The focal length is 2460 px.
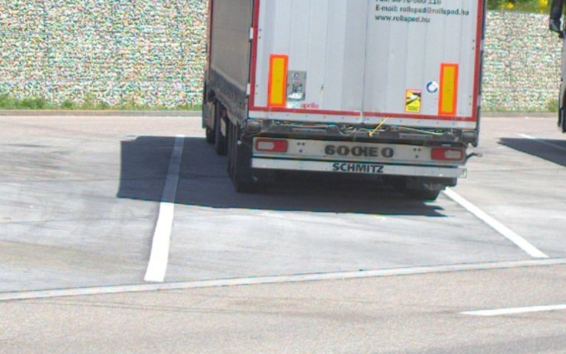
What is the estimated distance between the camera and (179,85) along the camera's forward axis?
55.1 m

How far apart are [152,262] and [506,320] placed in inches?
201

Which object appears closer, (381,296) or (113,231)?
(381,296)

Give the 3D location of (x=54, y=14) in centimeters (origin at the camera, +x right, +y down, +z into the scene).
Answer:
(-491, -347, 5286)

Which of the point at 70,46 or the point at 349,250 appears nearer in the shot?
the point at 349,250

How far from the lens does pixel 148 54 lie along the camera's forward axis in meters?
54.7

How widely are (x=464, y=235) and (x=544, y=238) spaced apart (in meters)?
0.81

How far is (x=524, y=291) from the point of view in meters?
18.7

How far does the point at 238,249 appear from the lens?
22.1 meters

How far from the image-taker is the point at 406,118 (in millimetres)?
26831

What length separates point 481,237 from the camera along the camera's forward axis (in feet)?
79.8

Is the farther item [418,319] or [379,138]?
[379,138]

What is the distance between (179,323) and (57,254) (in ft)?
17.5

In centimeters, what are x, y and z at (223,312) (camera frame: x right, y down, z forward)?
(-40, 91, 1655)

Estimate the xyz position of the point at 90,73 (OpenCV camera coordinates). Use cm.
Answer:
(-417, -223, 5333)

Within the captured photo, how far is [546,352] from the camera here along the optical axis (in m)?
14.0

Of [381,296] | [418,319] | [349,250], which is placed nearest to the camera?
[418,319]

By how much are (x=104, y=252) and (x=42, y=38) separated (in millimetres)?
31605

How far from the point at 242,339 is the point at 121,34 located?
3966 centimetres

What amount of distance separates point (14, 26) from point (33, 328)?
37.3 meters

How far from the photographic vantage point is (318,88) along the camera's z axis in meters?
26.6

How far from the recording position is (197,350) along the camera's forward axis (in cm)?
1397

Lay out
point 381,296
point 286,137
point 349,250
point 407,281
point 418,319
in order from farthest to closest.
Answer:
point 286,137 → point 349,250 → point 407,281 → point 381,296 → point 418,319
